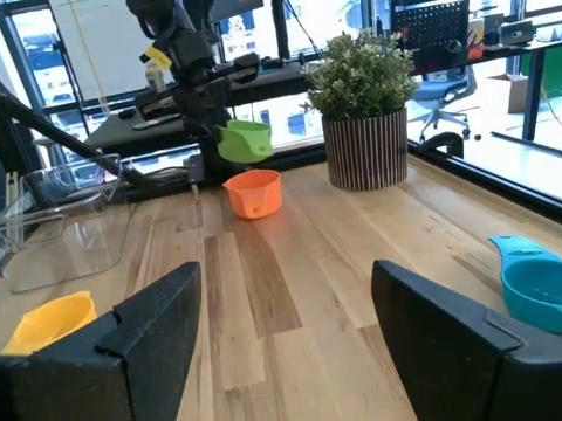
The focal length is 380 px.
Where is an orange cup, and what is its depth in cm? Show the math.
Location: (260, 206)
Edges: (231, 202), (280, 186)
Span in the image = √((280 − 231)² + (202 − 186)²) = 52 px
Actual span ≈ 7.9 cm
Depth = focal length × actual span / span in the image = 380 × 7.9 / 52 = 57.7 cm
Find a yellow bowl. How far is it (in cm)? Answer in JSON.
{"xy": [64, 315], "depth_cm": 38.3}
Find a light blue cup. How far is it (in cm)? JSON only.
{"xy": [554, 292], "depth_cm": 31.2}
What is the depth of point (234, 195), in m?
0.586
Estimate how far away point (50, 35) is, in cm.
308.8
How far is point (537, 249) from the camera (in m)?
0.340
